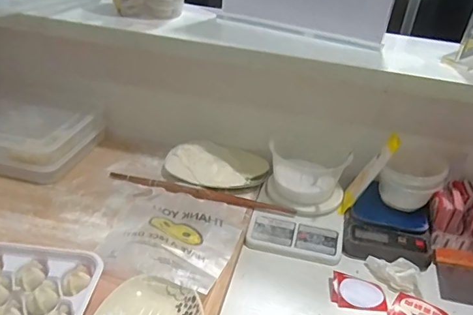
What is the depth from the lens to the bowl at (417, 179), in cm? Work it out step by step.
Opposite edges: (378, 178), (446, 178)
Actual size across the line of sight ≈ 12.4 cm
Size in pixels = 446 − 378 = 68 px
Focal length ≈ 440 px
Distance from the camera = focal length × actual size / size in pixels = 440 × 12.4 / 68 = 80.2 cm
